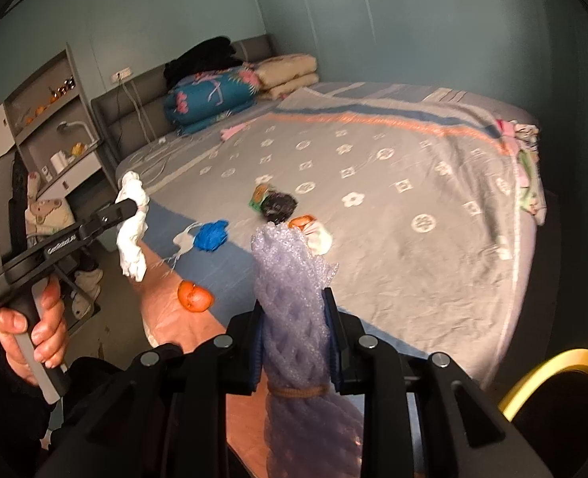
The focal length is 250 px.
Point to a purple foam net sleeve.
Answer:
(290, 277)

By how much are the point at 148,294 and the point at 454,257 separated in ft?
1.80

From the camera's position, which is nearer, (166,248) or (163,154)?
(166,248)

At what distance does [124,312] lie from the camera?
3.326 feet

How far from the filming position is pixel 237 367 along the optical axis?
0.234 feet

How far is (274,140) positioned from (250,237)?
1.579ft

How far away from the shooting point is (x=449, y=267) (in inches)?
12.35

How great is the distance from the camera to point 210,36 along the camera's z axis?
158.3 cm

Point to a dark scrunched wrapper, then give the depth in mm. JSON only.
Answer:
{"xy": [278, 208], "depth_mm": 466}

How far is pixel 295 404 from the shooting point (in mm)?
81

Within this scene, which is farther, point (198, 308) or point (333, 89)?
point (333, 89)

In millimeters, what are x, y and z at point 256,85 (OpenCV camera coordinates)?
(-268, -1071, 1451)

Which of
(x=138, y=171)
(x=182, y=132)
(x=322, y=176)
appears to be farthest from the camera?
(x=182, y=132)

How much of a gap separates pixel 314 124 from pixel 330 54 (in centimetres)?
135.5

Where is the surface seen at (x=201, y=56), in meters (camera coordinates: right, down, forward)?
(-0.633, -1.228, 1.223)

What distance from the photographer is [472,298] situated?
264 mm

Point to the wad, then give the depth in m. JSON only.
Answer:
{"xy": [133, 229], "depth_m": 0.187}

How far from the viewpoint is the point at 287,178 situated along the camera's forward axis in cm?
63.3

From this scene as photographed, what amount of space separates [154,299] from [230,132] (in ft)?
2.79

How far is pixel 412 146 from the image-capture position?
0.56 meters

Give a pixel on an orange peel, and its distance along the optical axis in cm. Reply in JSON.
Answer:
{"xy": [194, 296], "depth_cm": 36.0}
